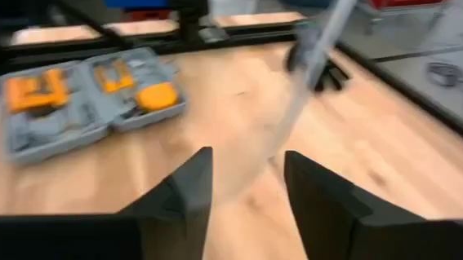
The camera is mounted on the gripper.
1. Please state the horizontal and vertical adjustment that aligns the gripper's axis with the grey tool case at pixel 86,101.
227 mm left and 69 mm down
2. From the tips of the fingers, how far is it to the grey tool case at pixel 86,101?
378 mm
